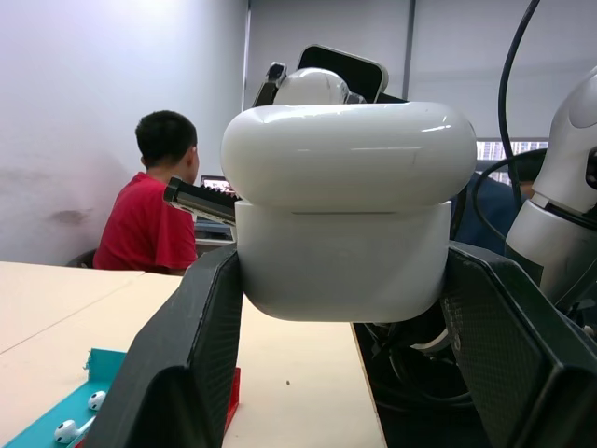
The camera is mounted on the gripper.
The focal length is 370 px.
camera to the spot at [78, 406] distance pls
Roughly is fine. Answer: Roughly 285 mm
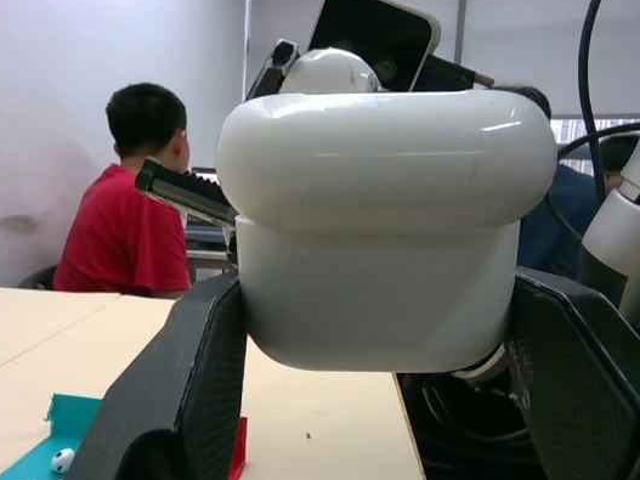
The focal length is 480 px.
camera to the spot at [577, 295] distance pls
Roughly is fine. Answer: Roughly 76 mm
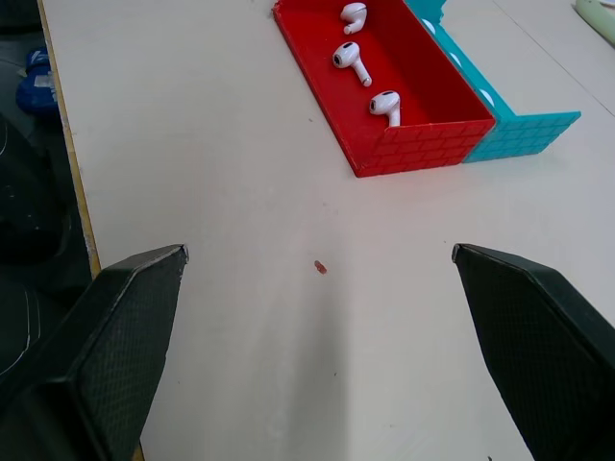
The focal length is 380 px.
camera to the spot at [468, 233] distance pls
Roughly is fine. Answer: Roughly 211 mm
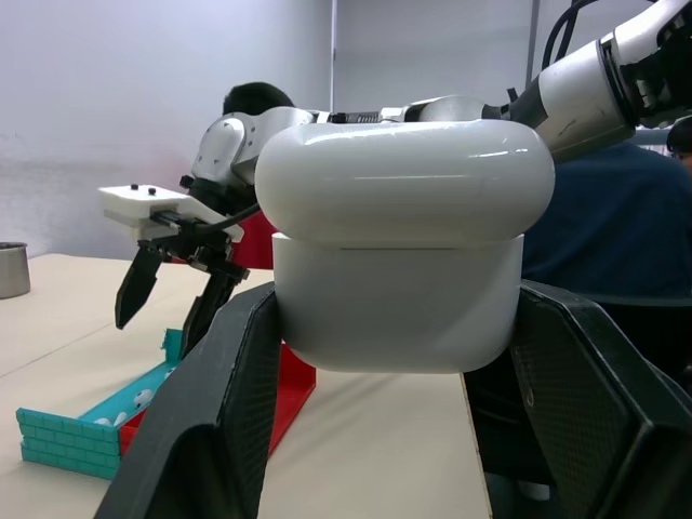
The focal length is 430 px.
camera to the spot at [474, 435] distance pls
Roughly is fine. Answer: Roughly 297 mm
